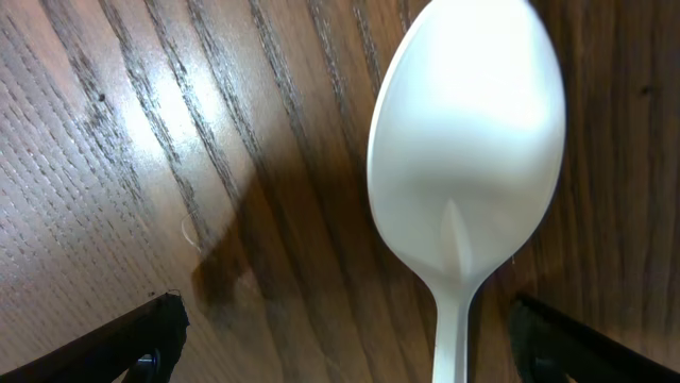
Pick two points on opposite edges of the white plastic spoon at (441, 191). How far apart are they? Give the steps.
Actual size ≈ 4.0 cm
Edge pixels: (369, 191), (553, 191)
Apparent size = 553 − 369 = 184 px
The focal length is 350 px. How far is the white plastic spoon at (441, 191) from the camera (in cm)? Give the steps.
Depth = focal length × actual size / apparent size = 350 × 4.0 / 184 = 7.6 cm
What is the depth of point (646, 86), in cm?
7.1
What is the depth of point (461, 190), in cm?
7.7
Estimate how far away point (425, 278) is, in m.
0.086
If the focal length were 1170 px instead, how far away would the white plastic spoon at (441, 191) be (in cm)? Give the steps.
Depth = focal length × actual size / apparent size = 1170 × 4.0 / 184 = 25.4 cm
